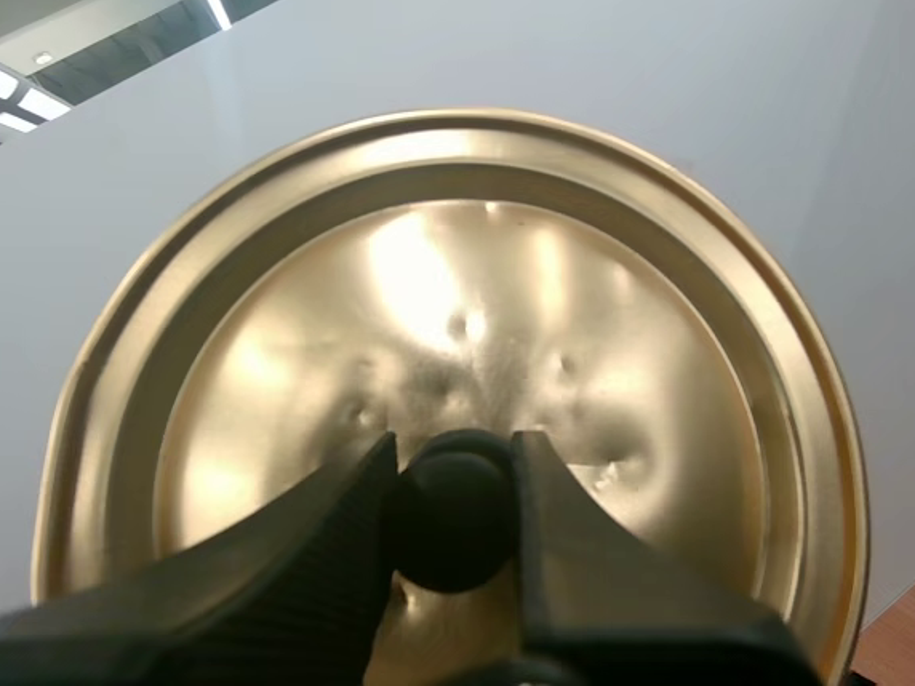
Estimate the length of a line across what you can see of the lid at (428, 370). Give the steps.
Actual size ≈ 15.9 cm
Edge pixels: (89, 335), (851, 415)
Size in pixels = √((851 − 89)² + (415 − 335)²) = 766 px
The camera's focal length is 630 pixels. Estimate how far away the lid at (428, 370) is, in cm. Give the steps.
Distance from the camera = focal length × actual size ÷ size in pixels = 630 × 15.9 ÷ 766 = 13.1 cm
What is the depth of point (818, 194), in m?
0.57
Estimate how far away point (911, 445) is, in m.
0.64
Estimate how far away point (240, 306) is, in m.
0.14
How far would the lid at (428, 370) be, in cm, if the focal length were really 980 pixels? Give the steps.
Distance from the camera = focal length × actual size ÷ size in pixels = 980 × 15.9 ÷ 766 = 20.3 cm
